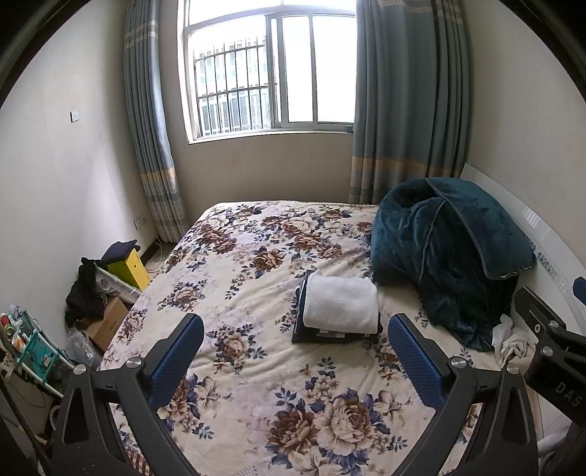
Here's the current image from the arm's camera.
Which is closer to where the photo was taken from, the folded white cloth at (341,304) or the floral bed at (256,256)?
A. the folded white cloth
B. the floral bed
A.
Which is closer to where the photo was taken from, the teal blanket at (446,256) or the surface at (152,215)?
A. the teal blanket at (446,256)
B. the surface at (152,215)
A.
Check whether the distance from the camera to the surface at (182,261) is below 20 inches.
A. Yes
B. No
B.
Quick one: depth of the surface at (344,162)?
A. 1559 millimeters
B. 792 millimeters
A.
